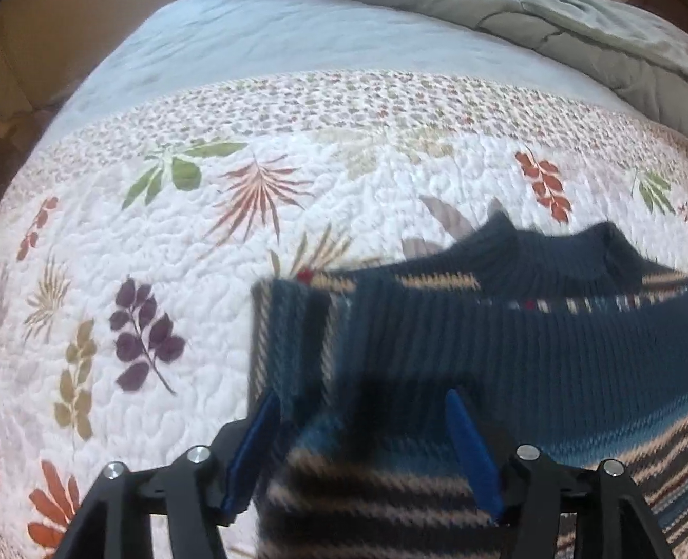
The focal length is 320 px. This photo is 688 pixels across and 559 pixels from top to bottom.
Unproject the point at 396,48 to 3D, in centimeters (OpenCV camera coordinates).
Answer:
(7.9, -39.2, 41.9)

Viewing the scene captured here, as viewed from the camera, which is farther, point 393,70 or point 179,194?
point 393,70

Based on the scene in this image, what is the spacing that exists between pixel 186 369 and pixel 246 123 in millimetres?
267

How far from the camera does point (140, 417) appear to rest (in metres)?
0.167

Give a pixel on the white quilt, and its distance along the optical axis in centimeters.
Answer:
[156,247], 22.9 centimeters

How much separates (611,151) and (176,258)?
53.9cm

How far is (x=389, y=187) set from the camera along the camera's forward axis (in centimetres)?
25.4

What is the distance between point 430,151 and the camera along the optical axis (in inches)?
10.94

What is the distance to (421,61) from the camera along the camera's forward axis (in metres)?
0.390

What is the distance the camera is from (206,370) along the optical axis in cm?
18.6

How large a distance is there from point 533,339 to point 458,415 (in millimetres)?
98

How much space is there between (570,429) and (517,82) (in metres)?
0.486

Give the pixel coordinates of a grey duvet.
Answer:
(593, 46)

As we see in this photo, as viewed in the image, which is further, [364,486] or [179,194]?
[179,194]

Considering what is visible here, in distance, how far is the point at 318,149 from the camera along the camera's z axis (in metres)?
0.281

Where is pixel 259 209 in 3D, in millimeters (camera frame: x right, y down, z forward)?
(-69, -57, 246)

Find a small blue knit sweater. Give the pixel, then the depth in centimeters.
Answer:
[541, 370], 14.8 centimeters

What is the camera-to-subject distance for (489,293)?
183 millimetres

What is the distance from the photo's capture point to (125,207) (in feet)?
0.824

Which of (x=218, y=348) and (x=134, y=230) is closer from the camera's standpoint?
(x=218, y=348)
